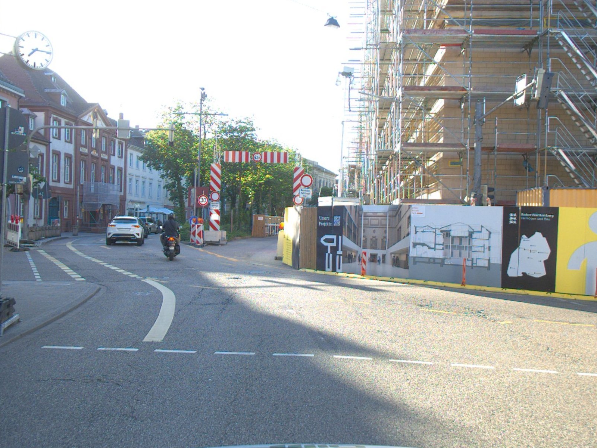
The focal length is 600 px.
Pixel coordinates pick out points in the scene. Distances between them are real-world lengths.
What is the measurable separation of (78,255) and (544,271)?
1661 cm

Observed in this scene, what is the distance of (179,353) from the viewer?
6.99m

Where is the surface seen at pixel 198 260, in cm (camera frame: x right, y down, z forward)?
(-369, 127, 2220)

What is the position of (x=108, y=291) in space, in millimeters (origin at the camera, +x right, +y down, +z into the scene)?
(-4348, 1457, 13695)

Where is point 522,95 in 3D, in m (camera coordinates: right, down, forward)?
(8.58, -4.70, 23.27)

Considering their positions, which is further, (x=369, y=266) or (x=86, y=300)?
(x=369, y=266)

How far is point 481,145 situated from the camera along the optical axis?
22355 millimetres

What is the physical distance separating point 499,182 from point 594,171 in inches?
140

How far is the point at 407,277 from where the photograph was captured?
647 inches

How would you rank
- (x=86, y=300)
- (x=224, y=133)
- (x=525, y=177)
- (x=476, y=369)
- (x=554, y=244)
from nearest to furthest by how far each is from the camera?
(x=476, y=369) → (x=86, y=300) → (x=554, y=244) → (x=525, y=177) → (x=224, y=133)

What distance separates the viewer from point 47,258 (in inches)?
849

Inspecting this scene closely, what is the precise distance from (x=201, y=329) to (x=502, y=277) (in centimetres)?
934

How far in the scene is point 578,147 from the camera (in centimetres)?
2230

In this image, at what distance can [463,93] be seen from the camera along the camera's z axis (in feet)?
75.9

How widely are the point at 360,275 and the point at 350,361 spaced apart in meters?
10.9

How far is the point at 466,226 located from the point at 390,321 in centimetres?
683

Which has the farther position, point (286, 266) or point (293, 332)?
point (286, 266)

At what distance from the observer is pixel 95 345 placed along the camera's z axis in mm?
7360

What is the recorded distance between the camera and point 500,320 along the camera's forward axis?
10.4m

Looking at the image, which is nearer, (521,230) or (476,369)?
(476,369)

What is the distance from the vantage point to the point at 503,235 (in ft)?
50.1

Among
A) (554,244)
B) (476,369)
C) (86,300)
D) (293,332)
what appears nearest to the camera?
(476,369)

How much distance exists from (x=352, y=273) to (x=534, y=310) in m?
6.76
